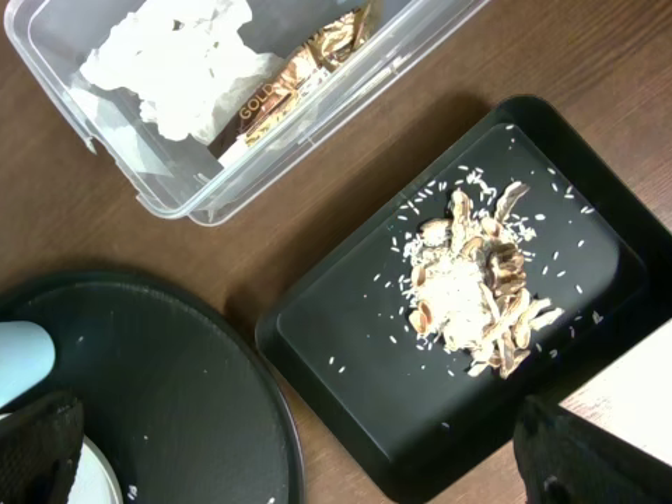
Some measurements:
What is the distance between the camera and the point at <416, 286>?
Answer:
0.369 meters.
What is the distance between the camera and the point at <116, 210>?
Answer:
0.388 meters.
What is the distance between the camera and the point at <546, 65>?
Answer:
0.362 meters.
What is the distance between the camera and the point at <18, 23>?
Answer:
0.279 meters.
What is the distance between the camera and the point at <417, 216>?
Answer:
0.368 meters.
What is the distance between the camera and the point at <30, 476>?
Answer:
0.074 meters.
